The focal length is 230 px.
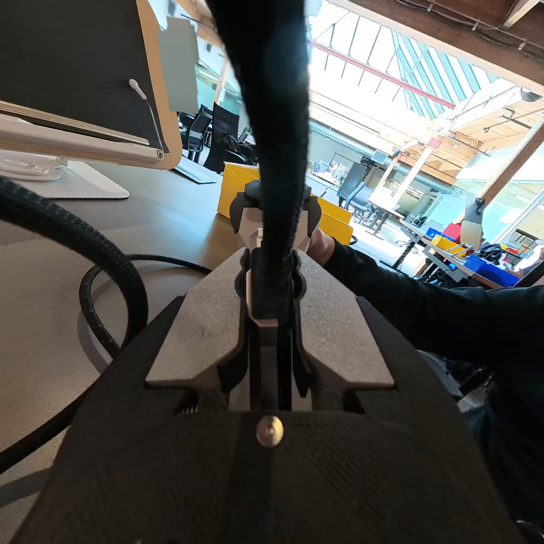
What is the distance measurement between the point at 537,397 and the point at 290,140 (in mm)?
431

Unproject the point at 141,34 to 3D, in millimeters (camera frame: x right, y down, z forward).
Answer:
(-182, -332, 319)

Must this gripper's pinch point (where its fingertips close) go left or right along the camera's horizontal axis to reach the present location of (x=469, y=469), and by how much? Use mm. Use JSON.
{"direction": "right", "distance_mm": 42}

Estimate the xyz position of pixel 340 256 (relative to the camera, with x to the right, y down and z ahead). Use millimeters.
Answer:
(99, -23, 328)

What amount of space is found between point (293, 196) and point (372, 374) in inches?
2.14

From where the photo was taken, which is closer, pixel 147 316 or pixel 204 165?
pixel 147 316

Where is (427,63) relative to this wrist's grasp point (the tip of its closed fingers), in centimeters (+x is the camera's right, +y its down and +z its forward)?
(299.7, -399.5, 423.2)

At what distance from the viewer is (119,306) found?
199 mm

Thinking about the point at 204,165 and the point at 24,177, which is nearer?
the point at 24,177

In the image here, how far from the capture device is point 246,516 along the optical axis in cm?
3.9

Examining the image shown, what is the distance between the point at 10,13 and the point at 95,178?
0.675 feet

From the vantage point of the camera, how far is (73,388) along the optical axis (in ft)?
0.452

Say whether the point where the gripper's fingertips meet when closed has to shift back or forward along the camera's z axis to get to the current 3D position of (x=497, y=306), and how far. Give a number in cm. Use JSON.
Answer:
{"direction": "forward", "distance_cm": 19.0}

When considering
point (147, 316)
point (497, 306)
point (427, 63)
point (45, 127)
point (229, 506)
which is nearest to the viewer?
point (229, 506)

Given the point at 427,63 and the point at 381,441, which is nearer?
the point at 381,441

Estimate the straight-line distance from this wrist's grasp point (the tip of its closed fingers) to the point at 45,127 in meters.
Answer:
0.249

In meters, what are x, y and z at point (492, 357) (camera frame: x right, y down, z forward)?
(0.337, 0.131, 0.349)

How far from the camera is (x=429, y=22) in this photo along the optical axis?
9.849 ft

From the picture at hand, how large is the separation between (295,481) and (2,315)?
22.0 centimetres

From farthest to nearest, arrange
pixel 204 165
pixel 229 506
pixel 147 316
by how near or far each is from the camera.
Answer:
pixel 204 165, pixel 147 316, pixel 229 506

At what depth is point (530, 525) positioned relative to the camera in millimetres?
211

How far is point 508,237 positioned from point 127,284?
5.905m

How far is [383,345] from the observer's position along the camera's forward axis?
0.242 feet

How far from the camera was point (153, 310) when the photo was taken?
21.0 cm

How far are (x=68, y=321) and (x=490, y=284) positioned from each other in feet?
7.527

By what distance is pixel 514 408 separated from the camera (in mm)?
297

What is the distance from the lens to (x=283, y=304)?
9.4 cm
